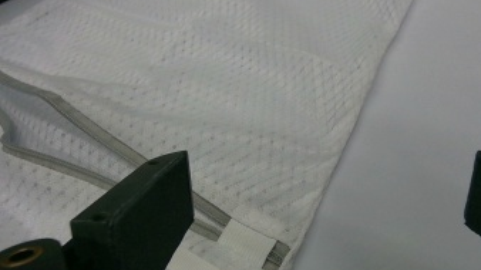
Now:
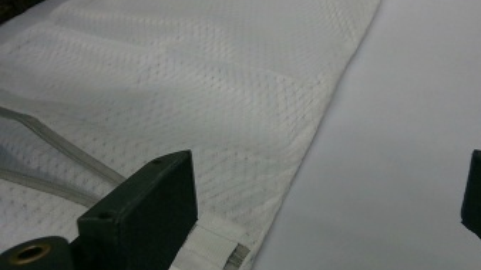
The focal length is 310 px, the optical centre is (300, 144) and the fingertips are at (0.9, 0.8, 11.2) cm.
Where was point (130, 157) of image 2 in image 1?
[158, 140]
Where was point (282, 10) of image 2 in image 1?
out of view
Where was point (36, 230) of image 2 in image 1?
[60, 216]
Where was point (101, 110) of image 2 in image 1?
[126, 88]
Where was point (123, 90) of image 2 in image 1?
[148, 68]
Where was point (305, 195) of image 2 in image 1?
[347, 190]
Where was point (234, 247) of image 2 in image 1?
[272, 245]
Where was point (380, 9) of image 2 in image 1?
out of view
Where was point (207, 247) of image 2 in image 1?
[243, 244]
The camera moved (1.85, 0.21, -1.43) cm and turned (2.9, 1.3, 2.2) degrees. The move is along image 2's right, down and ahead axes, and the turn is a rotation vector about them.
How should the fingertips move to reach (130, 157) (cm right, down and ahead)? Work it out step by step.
Same point in image 1: (158, 140)
Lens distortion: small, but the parallax is too slight for a reliable depth
Estimated depth: about 18.2 cm
Right of the camera = (x - centre x) * depth / focal length = (130 - 300) * 18.2 / 310 = -10.0 cm
Down from the camera = (y - centre y) * depth / focal length = (157 - 144) * 18.2 / 310 = 0.8 cm
From the fingertips = (right, down, depth) - fingertips = (-10.0, 0.8, 18.2) - (0.9, 0.8, 11.2) = (-10.9, 0.0, 7.0) cm
Between the fingers? no
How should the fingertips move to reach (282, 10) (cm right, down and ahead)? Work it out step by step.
Same point in image 1: out of view, so can't triangulate
Estimated depth: about 29.0 cm
Right of the camera = (x - centre x) * depth / focal length = (282 - 300) * 29.0 / 310 = -1.7 cm
Down from the camera = (y - centre y) * depth / focal length = (10 - 144) * 29.0 / 310 = -12.5 cm
From the fingertips = (right, down, depth) - fingertips = (-1.7, -12.5, 29.0) - (0.9, 0.8, 11.2) = (-2.6, -13.3, 17.8) cm
Between the fingers? no
